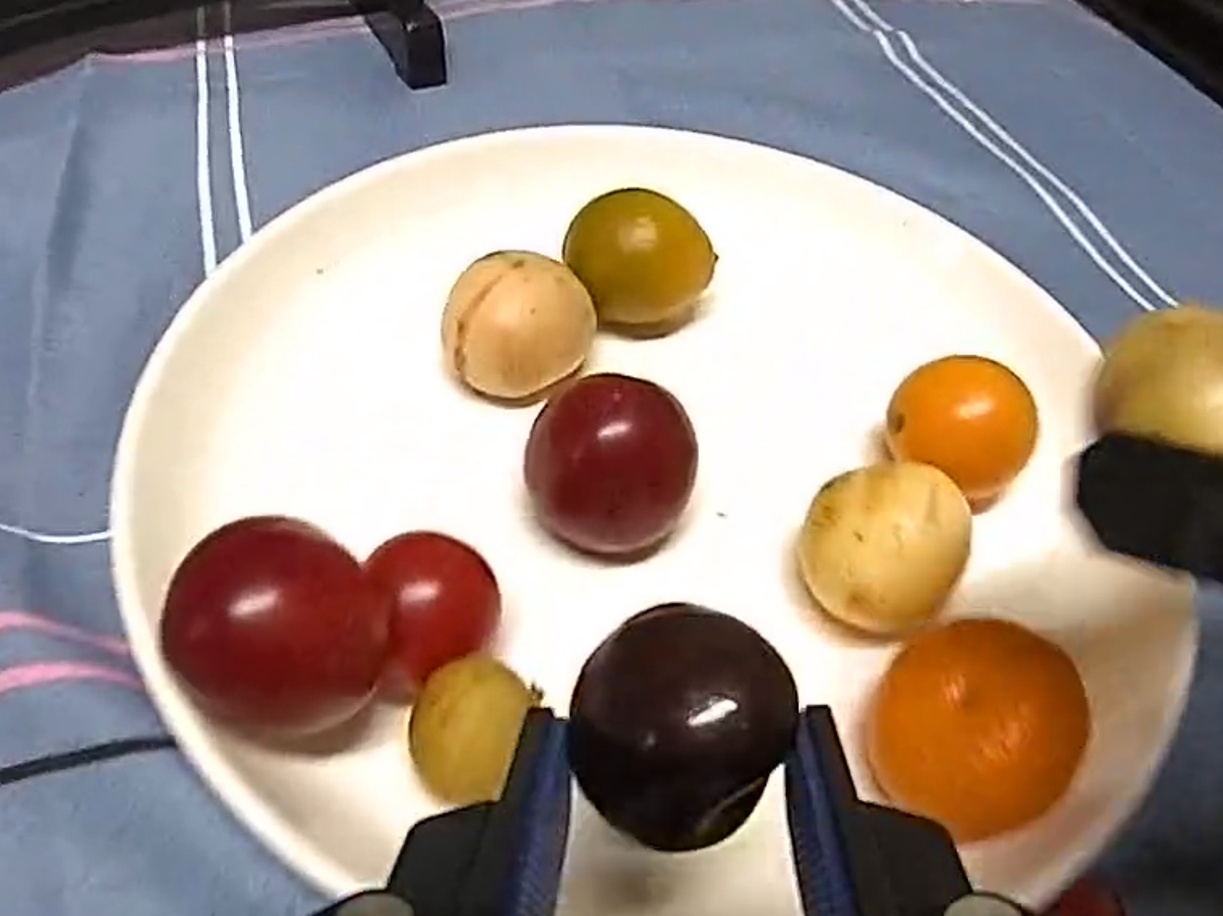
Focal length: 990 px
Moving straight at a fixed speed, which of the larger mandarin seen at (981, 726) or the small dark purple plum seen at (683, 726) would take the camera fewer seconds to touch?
The small dark purple plum

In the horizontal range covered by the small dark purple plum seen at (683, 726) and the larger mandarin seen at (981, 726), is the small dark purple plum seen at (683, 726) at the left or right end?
Left

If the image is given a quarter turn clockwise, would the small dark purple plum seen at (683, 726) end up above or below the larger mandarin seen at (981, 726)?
Above

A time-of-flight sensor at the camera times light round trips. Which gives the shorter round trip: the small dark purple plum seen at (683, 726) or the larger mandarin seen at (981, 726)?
The small dark purple plum

